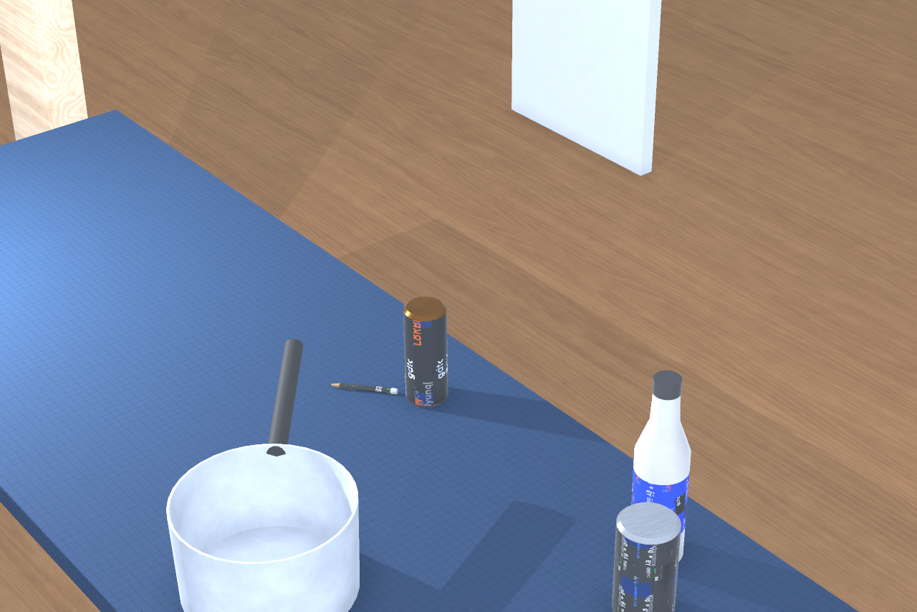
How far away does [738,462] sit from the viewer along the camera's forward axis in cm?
333.2

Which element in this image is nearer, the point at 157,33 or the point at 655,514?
the point at 655,514

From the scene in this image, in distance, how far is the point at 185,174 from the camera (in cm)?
264.3

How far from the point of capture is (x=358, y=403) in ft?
6.935

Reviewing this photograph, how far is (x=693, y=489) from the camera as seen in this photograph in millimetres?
3260

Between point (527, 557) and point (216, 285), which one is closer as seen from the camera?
point (527, 557)

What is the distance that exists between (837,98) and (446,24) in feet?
4.046

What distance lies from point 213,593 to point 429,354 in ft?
1.525

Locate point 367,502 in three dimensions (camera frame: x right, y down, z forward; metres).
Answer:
(-0.105, 0.226, 1.947)

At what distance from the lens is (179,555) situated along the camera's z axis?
1.734m

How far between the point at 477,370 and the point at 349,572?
47.3 cm

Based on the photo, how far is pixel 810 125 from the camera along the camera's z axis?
4.602 metres

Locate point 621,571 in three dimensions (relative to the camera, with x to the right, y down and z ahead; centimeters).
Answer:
(16.7, 27.3, 173.7)

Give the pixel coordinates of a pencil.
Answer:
[365,388]

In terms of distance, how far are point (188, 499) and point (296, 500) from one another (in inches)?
5.07

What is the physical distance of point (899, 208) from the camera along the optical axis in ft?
13.796

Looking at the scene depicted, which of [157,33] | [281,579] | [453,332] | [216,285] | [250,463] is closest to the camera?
[281,579]

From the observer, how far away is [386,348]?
221.9cm
